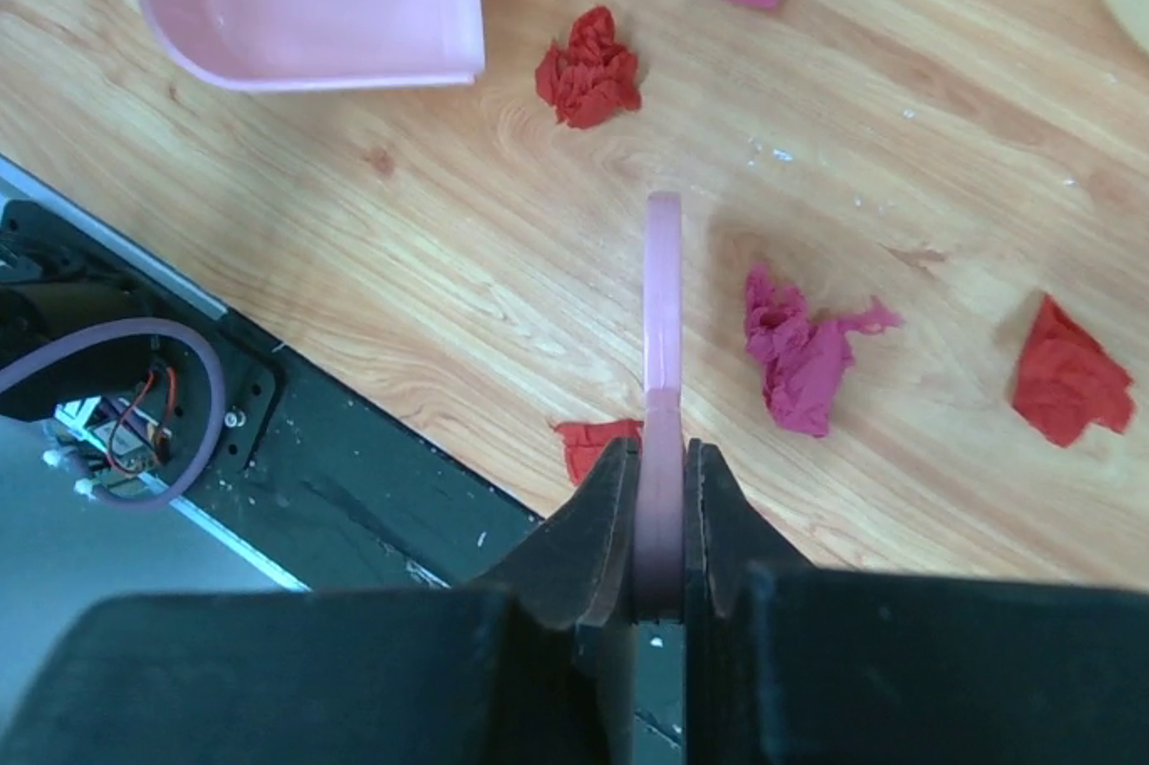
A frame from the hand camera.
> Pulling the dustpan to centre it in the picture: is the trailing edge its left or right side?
left
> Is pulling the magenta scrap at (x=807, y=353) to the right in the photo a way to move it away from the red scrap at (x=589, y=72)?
yes
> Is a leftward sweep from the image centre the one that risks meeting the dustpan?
yes
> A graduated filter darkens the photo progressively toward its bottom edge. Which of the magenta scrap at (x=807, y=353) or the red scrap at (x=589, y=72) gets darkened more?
the magenta scrap
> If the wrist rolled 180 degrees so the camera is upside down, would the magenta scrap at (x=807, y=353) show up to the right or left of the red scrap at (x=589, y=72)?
left
